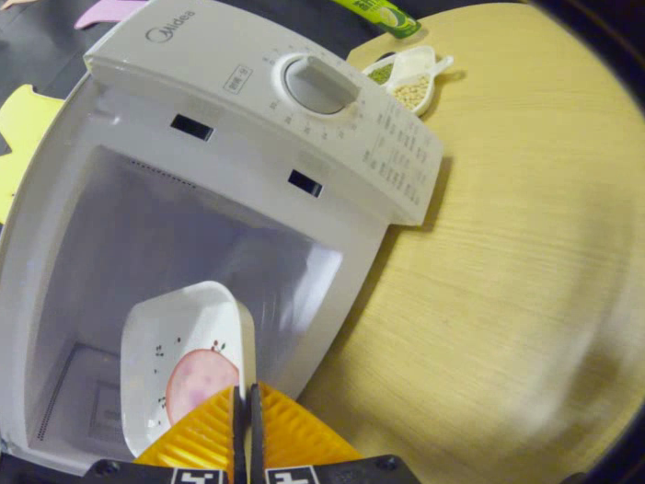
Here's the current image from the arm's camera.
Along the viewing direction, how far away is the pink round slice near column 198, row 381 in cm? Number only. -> 14.5
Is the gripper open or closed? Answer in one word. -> Closed
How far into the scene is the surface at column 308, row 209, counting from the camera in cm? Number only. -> 18.8
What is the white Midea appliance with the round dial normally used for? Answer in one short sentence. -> It is a microwave oven, normally used for heating food.
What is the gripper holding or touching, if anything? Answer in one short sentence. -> The gripper is holding the edge of a white dish.
